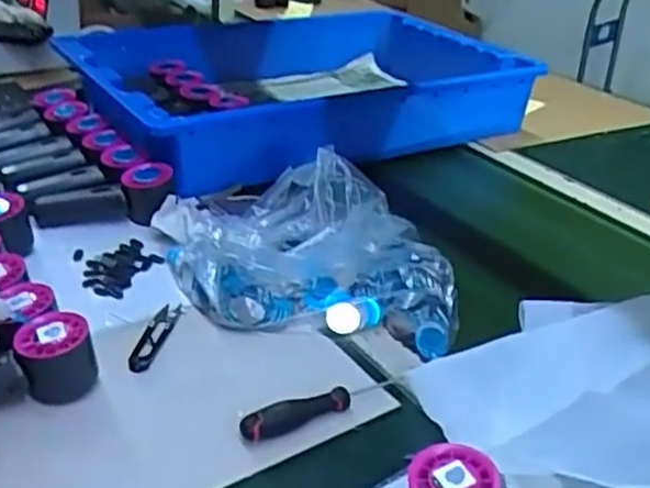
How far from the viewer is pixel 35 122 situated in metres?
1.030

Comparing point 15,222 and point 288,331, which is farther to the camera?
point 15,222

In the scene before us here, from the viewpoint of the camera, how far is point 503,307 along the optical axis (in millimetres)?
802

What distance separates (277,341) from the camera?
0.694m

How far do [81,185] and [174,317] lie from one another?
260mm

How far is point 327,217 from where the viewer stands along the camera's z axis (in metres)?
0.803

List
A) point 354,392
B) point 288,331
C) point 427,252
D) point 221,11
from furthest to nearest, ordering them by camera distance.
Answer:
point 221,11 > point 427,252 > point 288,331 > point 354,392

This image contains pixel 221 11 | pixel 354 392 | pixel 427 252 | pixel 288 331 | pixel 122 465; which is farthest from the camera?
pixel 221 11

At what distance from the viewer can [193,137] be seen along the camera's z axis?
0.931 m

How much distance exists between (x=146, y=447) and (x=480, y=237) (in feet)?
1.781

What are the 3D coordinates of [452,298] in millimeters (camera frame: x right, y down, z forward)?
(124, 53, 749)

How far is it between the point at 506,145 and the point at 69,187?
64.7 cm

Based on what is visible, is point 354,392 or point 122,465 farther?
point 354,392

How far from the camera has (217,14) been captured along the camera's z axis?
185.0cm

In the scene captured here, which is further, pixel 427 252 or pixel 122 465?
pixel 427 252

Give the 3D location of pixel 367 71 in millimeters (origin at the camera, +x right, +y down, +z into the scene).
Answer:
(80, -327, 1466)

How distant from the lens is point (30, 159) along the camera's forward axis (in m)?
1.005

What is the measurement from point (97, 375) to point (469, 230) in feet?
1.716

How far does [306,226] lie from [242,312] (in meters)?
0.139

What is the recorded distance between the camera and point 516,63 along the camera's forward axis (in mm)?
1165

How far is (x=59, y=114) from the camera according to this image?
102.8 cm

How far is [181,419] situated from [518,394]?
26.4 cm

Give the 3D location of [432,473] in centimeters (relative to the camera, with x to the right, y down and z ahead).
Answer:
(6.9, 14.7, 49.6)
